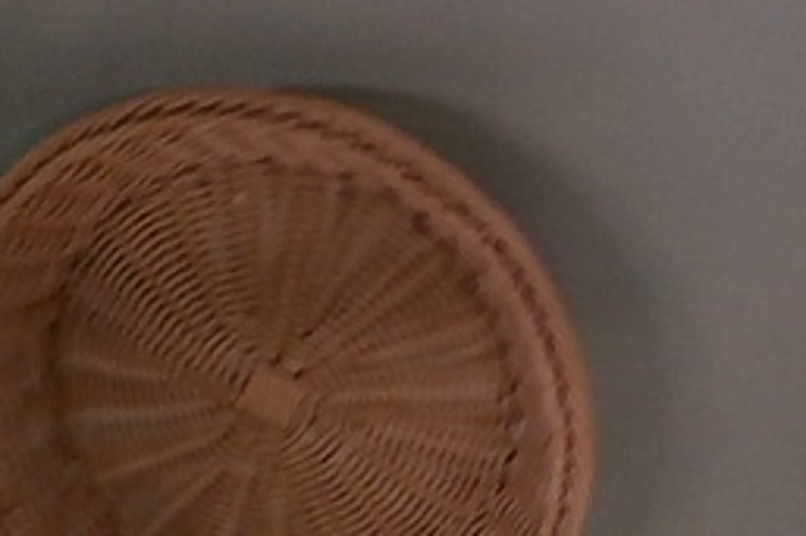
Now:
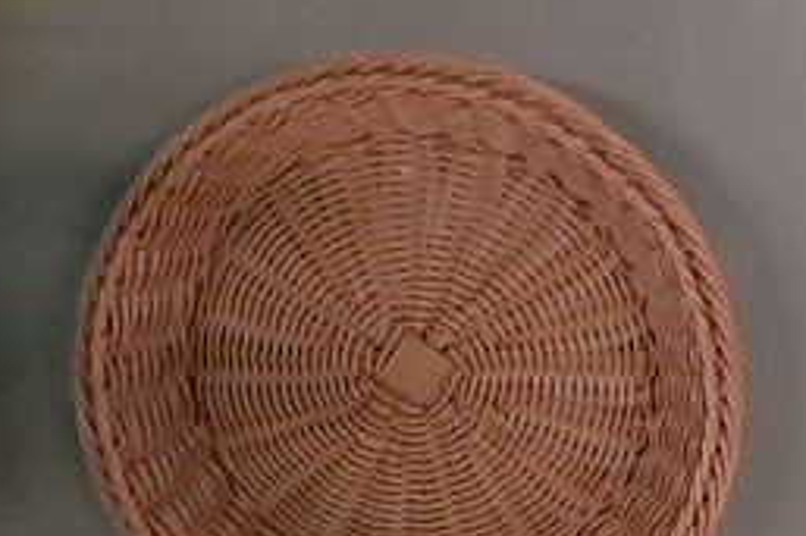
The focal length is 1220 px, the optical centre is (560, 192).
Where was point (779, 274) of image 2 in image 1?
[634, 270]
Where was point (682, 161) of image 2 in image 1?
[521, 163]
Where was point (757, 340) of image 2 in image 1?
[618, 337]
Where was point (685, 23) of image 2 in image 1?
[509, 20]
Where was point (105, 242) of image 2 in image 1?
out of view
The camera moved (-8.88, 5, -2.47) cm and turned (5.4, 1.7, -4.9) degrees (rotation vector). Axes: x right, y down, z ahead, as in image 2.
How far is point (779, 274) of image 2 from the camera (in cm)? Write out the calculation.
Same point in image 1: (634, 270)
Lens distortion: small
Without the rotation = (634, 270) rotated by (-5.4, -1.7, 4.9) degrees = (586, 391)
Shift in x = 586 - 779 = -193 px
Pixels from centre = 586 - 560 = 26 px
Depth = (focal length * move right - pixels from centre * move ahead) / shift = (1220 * (-8.88) - 26 * (-2.47)) / (-193) = (-10833.6 - (-64.22)) / (-193) = -10769.38 / (-193) = 55.8 cm
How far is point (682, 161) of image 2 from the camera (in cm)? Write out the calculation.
Same point in image 1: (521, 163)
Lens distortion: small
Without the rotation = (521, 163) rotated by (-5.4, -1.7, 4.9) degrees = (482, 273)
Shift in x = 482 - 682 = -200 px
Pixels from centre = 482 - 560 = -78 px
Depth = (focal length * move right - pixels from centre * move ahead) / shift = (1220 * (-8.88) - (-78) * (-2.47)) / (-200) = (-10833.6 - 192.66) / (-200) = -11026.26 / (-200) = 55.1 cm
